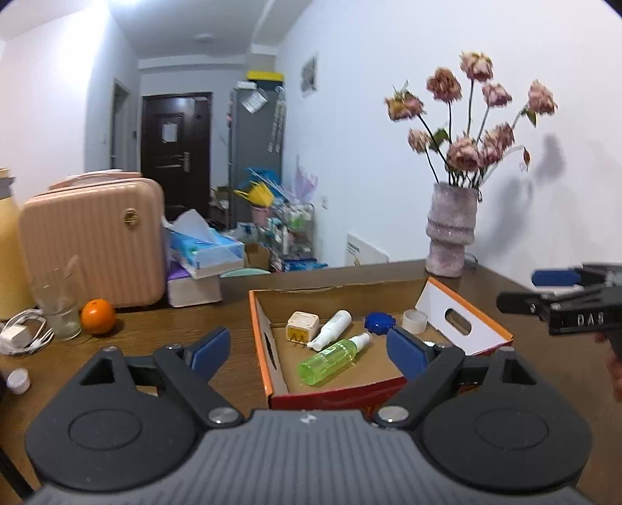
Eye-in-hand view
<question>Please report the distance between the lens and the point at <304, 230>. No need to be exact. Reply in plain English.</question>
<answer>Somewhere near 7 feet.</answer>
<question>in the picture how much farther away the point at <283, 53> is than the point at <441, 164>
No need to be exact. Reply in plain English.</question>
<answer>The gap is 6 feet.</answer>
<question>How far into the scene is the point at <375, 82>, counting from the camera? No need to be exact. Reply in plain English.</question>
<answer>I'd say 4 feet.</answer>
<question>Depth order question: does the point at <126, 230> come after the point at <187, 150> going away from the camera? (yes/no)</question>
<answer>No</answer>
